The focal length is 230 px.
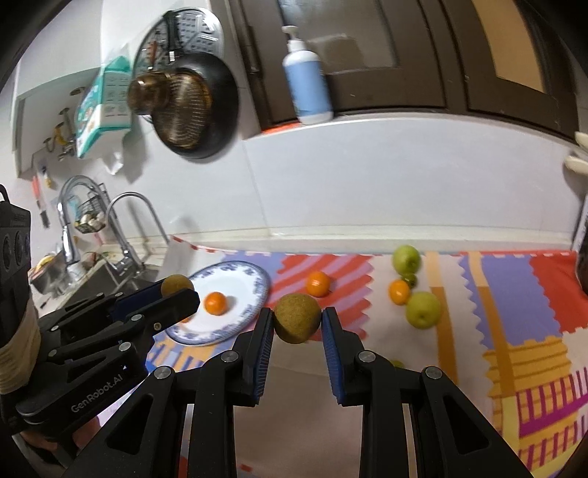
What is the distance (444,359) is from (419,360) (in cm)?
3.4

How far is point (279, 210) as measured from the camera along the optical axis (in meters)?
0.434

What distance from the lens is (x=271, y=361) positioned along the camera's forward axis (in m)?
0.276

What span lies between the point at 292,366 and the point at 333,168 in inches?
11.94

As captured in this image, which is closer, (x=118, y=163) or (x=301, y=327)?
(x=301, y=327)

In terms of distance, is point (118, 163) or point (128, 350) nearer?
point (128, 350)

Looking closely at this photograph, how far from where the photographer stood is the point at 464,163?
0.264m

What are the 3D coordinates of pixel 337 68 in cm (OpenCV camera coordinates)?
(7.3, -33.4, 30.4)

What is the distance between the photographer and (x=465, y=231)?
323mm

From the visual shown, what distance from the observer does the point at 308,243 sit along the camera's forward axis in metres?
0.439

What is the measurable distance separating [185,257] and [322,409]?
443 millimetres

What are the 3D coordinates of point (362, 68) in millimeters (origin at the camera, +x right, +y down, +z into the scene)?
(116, -325, 289)

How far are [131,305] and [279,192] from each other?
331 millimetres

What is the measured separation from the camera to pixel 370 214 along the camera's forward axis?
38.0cm

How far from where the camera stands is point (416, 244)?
1.189ft

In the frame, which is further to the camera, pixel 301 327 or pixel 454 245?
pixel 454 245

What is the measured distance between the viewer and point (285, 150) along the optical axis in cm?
35.8

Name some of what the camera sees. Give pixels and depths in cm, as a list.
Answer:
- table (383, 334): 27.2 cm
